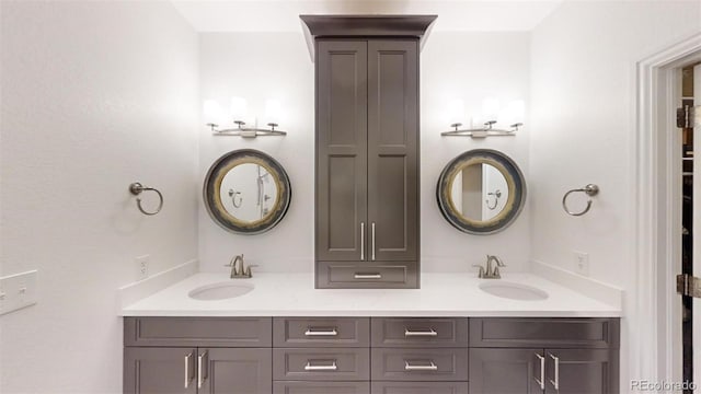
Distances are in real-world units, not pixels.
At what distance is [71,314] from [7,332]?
0.82 feet

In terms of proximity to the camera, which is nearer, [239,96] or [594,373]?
[594,373]

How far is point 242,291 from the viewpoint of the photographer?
215 centimetres

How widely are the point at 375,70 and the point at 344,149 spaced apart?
50cm

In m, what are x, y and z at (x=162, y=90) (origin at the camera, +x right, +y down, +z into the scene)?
(-1.10, -0.63, 1.92)

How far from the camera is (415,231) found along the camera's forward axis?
6.33ft

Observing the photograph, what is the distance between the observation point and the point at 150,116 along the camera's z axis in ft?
5.92

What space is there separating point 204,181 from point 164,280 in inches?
28.4

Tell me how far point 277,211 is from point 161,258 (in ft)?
2.48

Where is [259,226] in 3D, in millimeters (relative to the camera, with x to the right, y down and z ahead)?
(-644, 205, 2299)

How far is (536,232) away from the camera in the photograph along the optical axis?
7.55ft

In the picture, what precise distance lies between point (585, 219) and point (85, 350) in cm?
251

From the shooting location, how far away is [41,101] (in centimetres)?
115

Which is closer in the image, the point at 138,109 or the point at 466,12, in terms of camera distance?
the point at 138,109

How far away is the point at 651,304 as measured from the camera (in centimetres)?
146

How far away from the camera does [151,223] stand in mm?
1835

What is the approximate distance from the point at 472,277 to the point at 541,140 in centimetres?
105

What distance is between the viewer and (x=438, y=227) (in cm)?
236

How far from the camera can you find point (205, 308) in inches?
62.9

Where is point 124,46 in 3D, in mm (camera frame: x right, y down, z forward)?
(-1104, -735, 1593)
